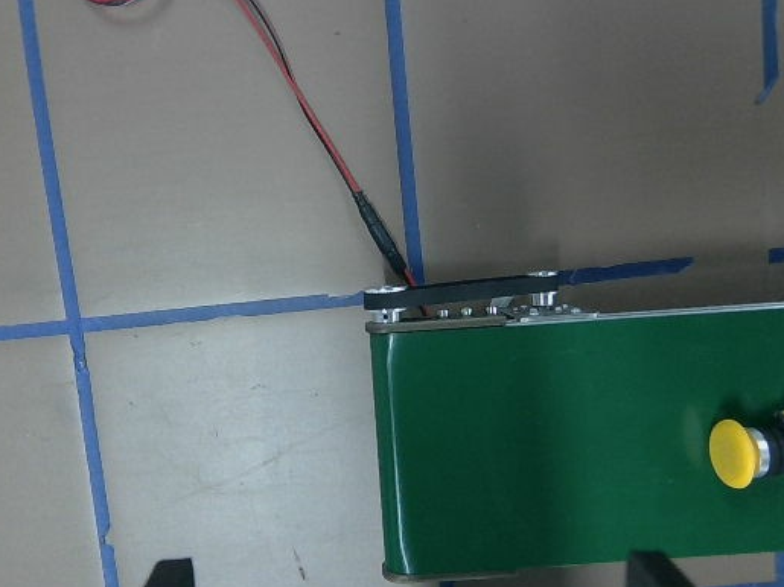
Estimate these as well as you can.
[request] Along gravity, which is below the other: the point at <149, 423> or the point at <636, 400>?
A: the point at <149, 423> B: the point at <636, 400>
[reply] A: the point at <149, 423>
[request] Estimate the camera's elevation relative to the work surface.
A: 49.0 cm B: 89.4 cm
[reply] A: 49.0 cm
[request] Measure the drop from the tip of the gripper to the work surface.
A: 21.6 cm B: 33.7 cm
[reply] B: 33.7 cm
